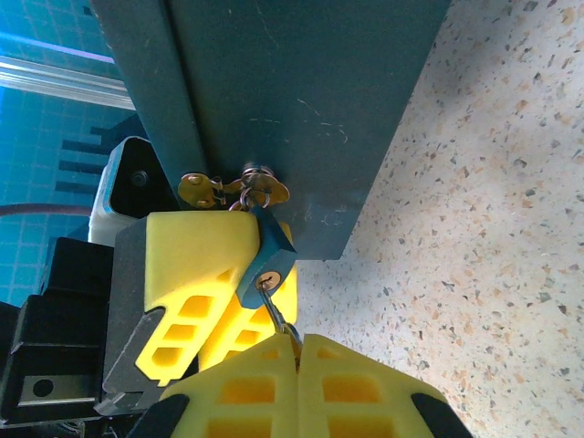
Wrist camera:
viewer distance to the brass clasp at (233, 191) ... 4.9 inches
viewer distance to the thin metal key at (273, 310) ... 4.2 inches
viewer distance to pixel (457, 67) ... 5.7 inches
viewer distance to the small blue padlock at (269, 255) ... 4.1 inches
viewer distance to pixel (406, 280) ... 6.3 inches
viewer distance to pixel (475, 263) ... 5.0 inches
